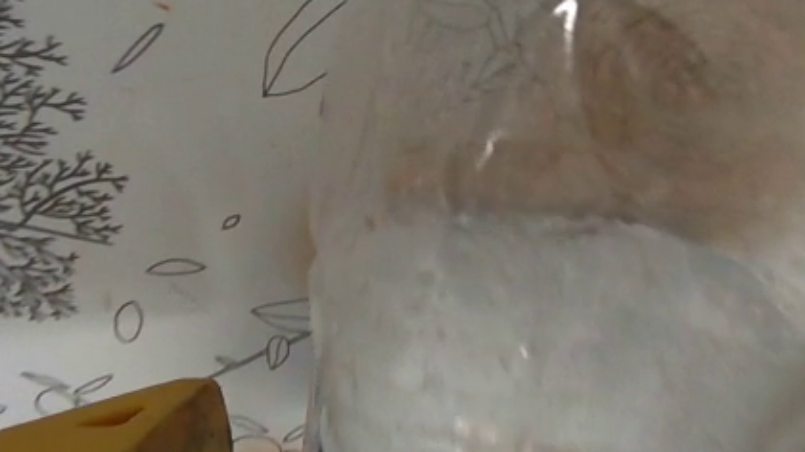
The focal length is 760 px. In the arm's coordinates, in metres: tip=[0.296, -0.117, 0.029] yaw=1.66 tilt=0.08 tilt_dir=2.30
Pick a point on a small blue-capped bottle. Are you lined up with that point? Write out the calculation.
Small blue-capped bottle: pixel (712, 54)
Spot straight below the gripper: (520, 314)
Offset right in the picture ≈ 0.021 m
Offset up in the picture ≈ 0.044 m
Picture right, in the arm's axes = (cos(yaw), sin(yaw)) = (cos(1.66), sin(1.66)) = (-0.089, 0.996)
Picture up, in the arm's axes = (-sin(yaw), cos(yaw)) = (-0.996, -0.089)
Move = offset right × picture right + offset up × picture up = 0.021 × (-0.089, 0.996) + 0.044 × (-0.996, -0.089) = (-0.046, 0.017) m
New position = tip + move = (0.296, -0.117) + (-0.046, 0.017) = (0.250, -0.100) m
Length of the move = √((-0.046)² + 0.017²) = 0.049 m
Lined up (within 0.02 m)? 0.049 ≥ 0.02, so no
